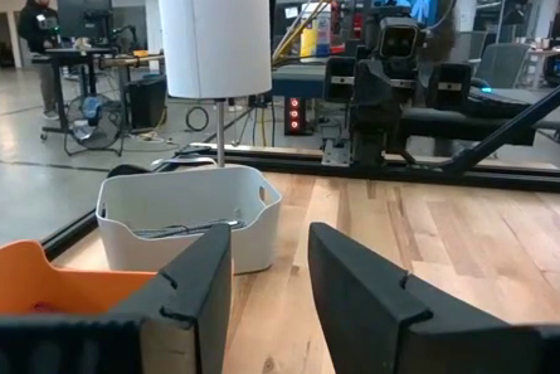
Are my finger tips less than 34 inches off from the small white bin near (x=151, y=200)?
yes
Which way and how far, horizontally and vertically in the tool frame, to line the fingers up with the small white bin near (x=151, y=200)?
left by 3.9 inches; down by 5.1 inches
